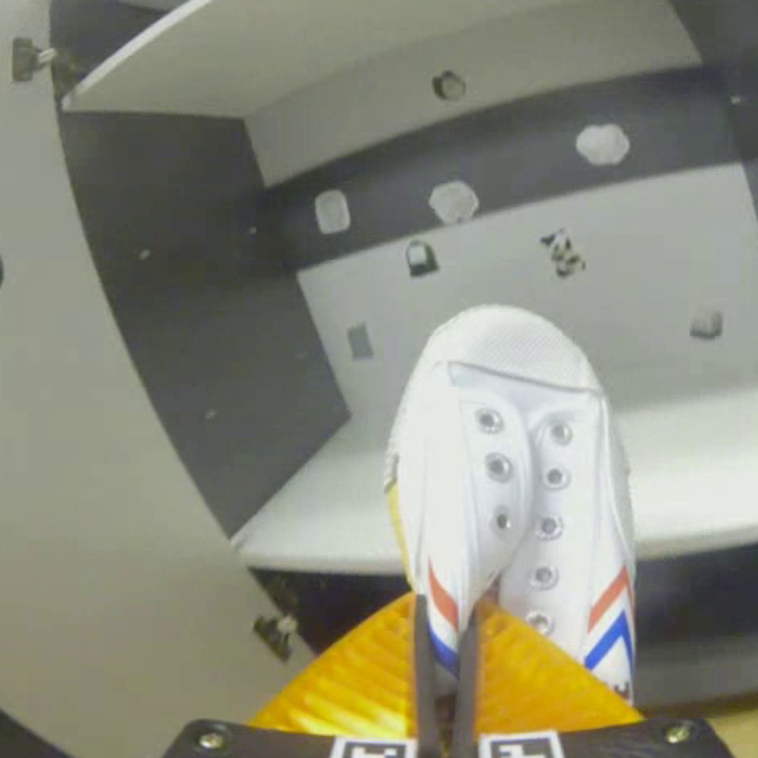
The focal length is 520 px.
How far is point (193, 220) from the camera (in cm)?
42.5
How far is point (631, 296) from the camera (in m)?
0.440
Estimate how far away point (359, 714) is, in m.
0.081
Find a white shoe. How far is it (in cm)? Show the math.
Location: (502, 456)
Endpoints: (397, 502), (628, 502)
Size in pixels = 628 - 397 = 231 px
True size ≈ 6.7 cm
Depth = focal length × true size / size in pixels = 520 × 6.7 / 231 = 15.1 cm
